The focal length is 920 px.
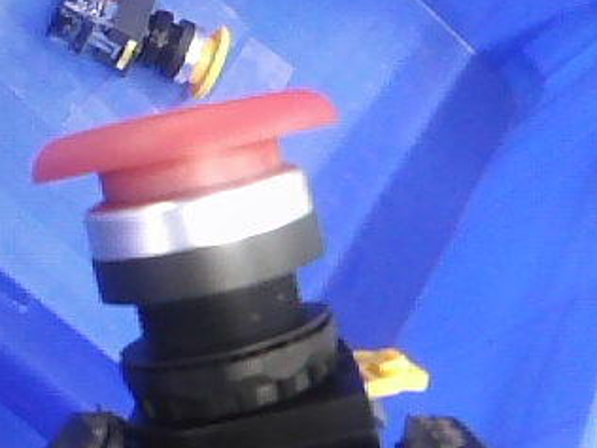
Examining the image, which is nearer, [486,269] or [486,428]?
[486,428]

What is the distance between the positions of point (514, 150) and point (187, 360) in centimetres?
46.3

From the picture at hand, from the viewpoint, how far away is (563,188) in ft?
1.430

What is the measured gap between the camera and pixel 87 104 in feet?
1.411

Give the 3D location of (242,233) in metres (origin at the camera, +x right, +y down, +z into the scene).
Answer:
(-0.006, 0.001, 0.106)

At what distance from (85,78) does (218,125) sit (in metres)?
0.349

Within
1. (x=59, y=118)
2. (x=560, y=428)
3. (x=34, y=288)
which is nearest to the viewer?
(x=34, y=288)

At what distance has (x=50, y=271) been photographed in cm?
20.9

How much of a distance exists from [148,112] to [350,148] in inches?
4.76

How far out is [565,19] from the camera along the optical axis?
0.574 metres

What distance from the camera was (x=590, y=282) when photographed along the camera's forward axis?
34.1 centimetres

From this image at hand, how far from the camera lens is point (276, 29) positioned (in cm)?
52.9

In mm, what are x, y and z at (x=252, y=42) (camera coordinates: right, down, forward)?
(-26, -99, 514)

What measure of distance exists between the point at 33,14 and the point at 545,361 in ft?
0.918

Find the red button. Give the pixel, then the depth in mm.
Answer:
(203,293), 105 mm

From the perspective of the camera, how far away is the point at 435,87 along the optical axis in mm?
577

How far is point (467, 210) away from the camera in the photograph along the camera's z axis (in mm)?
533

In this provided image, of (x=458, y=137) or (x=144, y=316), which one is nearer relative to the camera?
(x=144, y=316)
